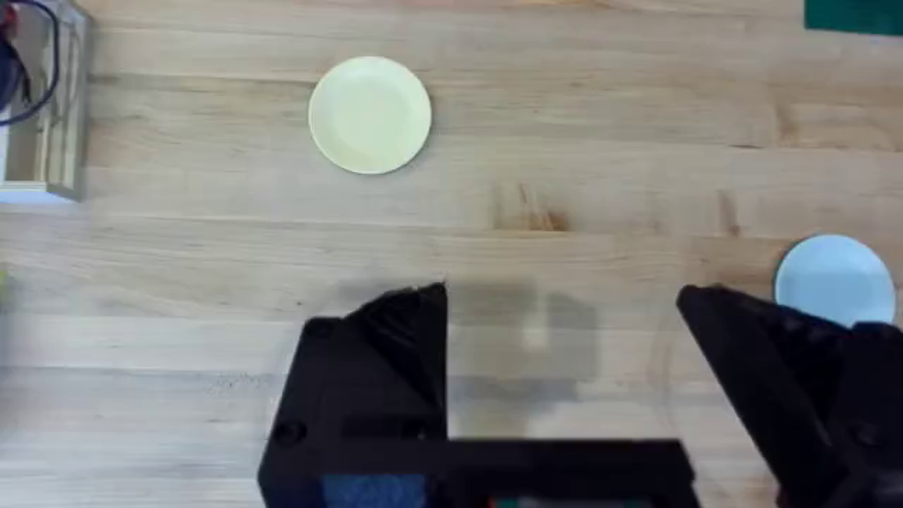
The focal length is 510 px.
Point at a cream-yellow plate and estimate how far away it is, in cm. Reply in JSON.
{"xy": [371, 112], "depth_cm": 48.9}
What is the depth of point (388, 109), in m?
0.490
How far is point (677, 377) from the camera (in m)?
0.475
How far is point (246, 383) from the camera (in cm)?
46.1
